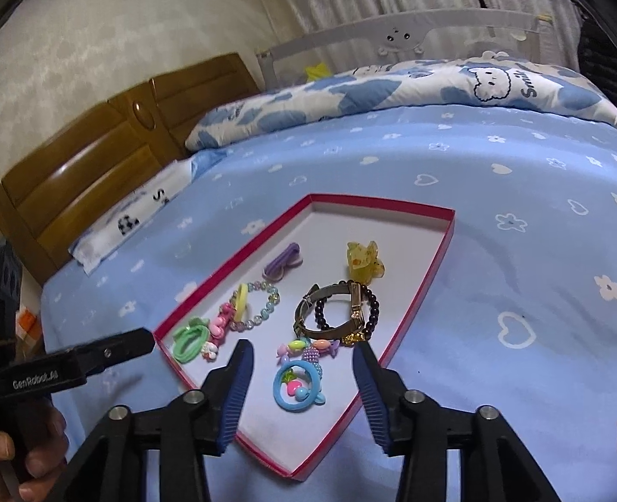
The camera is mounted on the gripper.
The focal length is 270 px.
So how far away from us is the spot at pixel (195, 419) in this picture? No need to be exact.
about 6 cm
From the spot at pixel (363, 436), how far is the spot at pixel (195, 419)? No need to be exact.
about 12 cm
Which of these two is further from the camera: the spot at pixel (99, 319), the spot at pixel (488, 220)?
the spot at pixel (99, 319)
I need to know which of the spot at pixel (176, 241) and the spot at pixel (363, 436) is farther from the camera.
the spot at pixel (176, 241)
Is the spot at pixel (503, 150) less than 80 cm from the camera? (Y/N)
Y
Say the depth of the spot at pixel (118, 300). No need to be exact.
about 39 cm
